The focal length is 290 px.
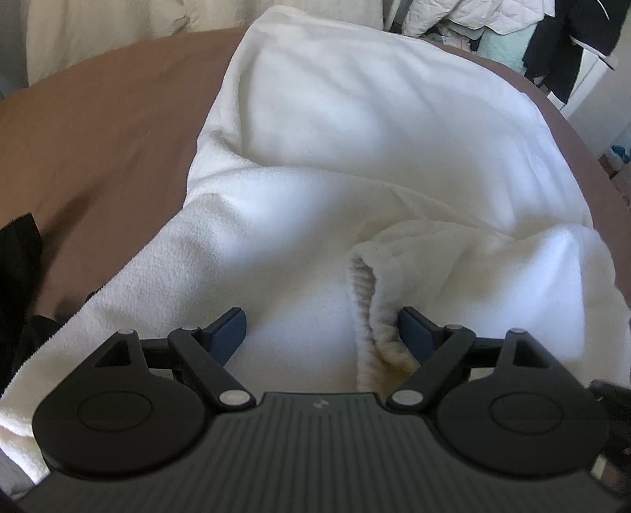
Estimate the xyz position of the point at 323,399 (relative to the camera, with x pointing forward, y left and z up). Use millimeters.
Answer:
(64, -1, -32)

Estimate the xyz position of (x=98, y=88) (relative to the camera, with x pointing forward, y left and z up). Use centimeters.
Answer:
(22.7, 26.6, 20.7)

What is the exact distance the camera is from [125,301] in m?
0.118

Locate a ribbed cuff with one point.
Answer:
(364, 315)

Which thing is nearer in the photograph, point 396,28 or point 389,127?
point 389,127

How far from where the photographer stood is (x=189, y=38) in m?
0.286

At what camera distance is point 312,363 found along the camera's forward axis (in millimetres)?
141

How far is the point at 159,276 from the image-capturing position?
0.131 metres

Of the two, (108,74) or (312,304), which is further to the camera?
(108,74)

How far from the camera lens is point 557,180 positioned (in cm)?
28.7

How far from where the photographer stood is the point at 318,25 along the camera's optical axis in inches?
12.14

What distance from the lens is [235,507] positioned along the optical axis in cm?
3.5

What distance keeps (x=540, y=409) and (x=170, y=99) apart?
0.332m

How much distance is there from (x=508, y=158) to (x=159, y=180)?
34.6 centimetres

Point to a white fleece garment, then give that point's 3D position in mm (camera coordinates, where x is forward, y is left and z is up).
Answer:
[355, 130], at (237, -30, 114)

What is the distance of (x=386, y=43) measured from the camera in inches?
12.31

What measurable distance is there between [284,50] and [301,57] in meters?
0.025

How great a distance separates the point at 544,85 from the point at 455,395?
211.6 centimetres
